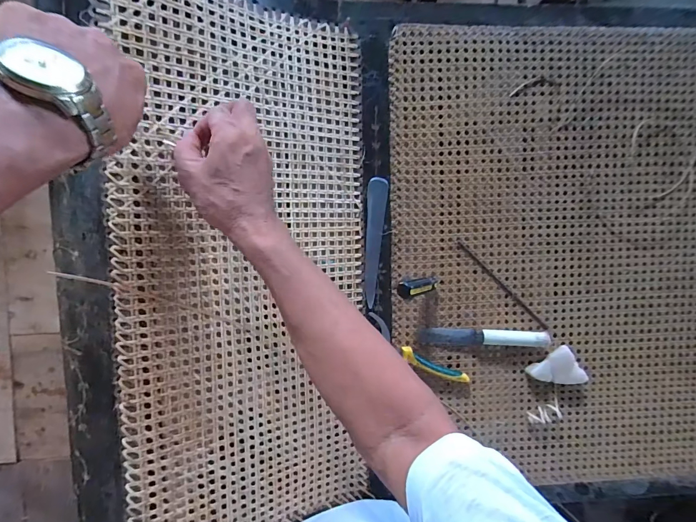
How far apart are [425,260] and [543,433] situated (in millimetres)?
322

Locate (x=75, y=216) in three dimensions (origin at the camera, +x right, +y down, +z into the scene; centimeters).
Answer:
(-27.3, -4.4, 35.0)

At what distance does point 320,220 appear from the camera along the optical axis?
476 mm

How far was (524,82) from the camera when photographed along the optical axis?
0.505m

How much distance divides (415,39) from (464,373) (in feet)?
1.589

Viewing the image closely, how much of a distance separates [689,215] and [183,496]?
31.31 inches

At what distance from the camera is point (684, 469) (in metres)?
0.549

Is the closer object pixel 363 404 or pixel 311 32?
pixel 363 404

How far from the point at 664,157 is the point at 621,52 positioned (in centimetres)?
16.8

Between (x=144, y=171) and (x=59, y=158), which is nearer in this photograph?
(x=59, y=158)

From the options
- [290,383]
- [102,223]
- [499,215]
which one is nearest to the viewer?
[102,223]

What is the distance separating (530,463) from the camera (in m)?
0.537

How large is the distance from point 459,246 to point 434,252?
0.038 m

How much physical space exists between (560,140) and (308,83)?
1.220 feet

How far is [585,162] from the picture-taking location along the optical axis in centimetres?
51.8

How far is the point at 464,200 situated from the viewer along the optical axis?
0.511 m

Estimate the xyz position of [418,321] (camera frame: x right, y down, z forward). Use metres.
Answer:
(0.105, 0.091, 0.520)

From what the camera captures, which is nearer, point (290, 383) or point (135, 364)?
point (135, 364)

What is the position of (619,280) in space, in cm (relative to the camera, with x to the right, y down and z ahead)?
(41.0, 3.0, 52.8)

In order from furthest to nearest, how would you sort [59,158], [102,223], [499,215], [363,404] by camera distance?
[499,215] → [102,223] → [363,404] → [59,158]

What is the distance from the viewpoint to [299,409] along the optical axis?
47.4 cm

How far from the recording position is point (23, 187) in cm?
19.2

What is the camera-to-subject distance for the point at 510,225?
1.693 feet
